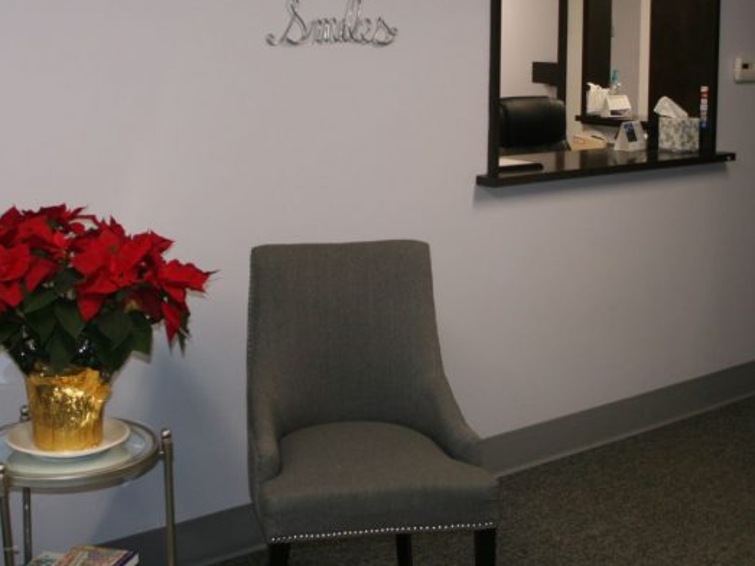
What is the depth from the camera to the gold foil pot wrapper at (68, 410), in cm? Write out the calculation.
Opposite edges: (25, 390), (111, 390)
Actual span across the view ≈ 18.7 cm
Span in the image = 111 − 25 = 86 px
Focal length ≈ 1200 px
Distance = focal length × actual span / span in the image = 1200 × 18.7 / 86 = 260.9 cm
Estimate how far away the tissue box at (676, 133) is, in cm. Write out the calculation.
Opposite edges: (658, 135), (699, 135)
Actual span across the view ≈ 16.7 cm
Span in the image = 699 − 658 = 41 px
Distance = focal length × actual span / span in the image = 1200 × 16.7 / 41 = 488.8 cm
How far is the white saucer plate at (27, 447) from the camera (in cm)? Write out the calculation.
Opposite edges: (5, 440), (129, 436)
Actual span across the view ≈ 28.3 cm
Span in the image = √((129 − 5)² + (440 − 436)²) = 124 px
Distance = focal length × actual span / span in the image = 1200 × 28.3 / 124 = 273.9 cm
